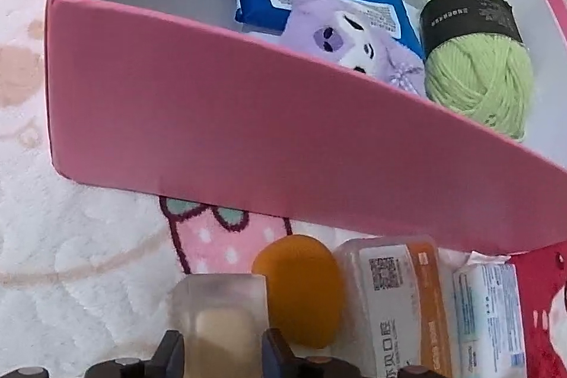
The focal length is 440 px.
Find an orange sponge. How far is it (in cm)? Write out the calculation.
Position in the image: (302, 272)
Opposite edges: (283, 237), (323, 347)
Span in pixels = √((323 − 283)² + (347 − 237)²) = 117 px
Actual span ≈ 5.2 cm
Depth = focal length × actual span ÷ span in pixels = 440 × 5.2 ÷ 117 = 19.6 cm
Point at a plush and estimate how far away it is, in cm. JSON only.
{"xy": [328, 28], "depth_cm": 20.5}
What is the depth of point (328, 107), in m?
0.12
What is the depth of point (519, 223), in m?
0.19
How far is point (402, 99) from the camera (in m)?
0.11
